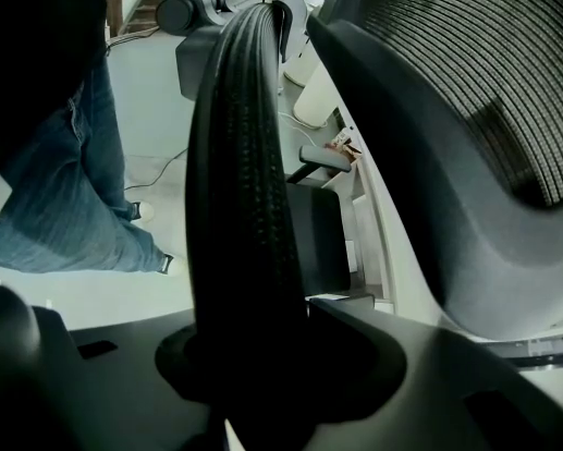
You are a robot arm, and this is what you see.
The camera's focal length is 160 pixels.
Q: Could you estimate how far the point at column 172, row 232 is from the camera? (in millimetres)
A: 906 millimetres
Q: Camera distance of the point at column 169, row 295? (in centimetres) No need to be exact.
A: 81 centimetres
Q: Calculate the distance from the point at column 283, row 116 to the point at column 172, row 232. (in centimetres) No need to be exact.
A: 116 centimetres
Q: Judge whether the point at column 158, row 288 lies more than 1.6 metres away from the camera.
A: no
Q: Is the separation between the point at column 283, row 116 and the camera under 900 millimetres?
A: no
